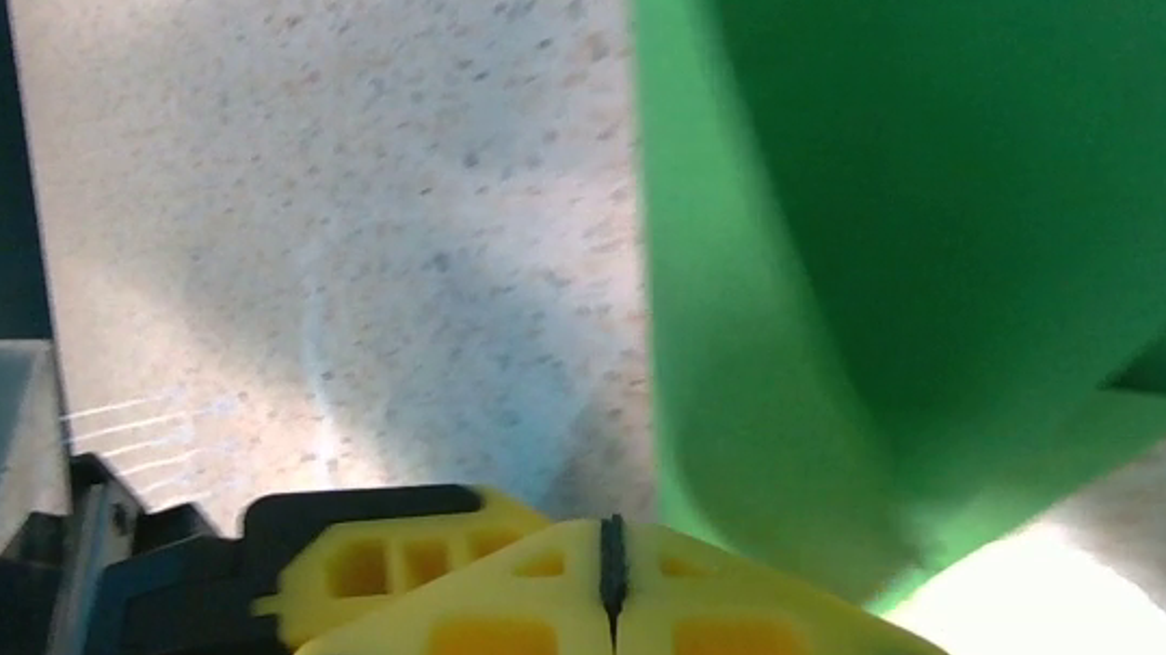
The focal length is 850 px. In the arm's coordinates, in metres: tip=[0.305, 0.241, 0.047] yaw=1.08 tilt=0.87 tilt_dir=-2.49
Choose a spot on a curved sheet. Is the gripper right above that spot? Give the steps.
Curved sheet: at (948, 117)
Where the gripper would land: (798, 483)
Error right in the picture ≈ 0.020 m
Error up in the picture ≈ 0.049 m
Picture right, in the arm's axes = (cos(yaw), sin(yaw)) = (cos(1.08), sin(1.08)) = (0.471, 0.882)
Picture up, in the arm's axes = (-sin(yaw), cos(yaw)) = (-0.882, 0.471)
Move = error right × picture right + error up × picture up = 0.020 × (0.471, 0.882) + 0.049 × (-0.882, 0.471) = (-0.034, 0.041) m
New position = tip + move = (0.305, 0.241) + (-0.034, 0.041) = (0.271, 0.282) m
Distance to move = √((-0.034)² + 0.041²) = 0.053 m
Lined up (within 0.02 m)? 0.053 ≥ 0.02, so no
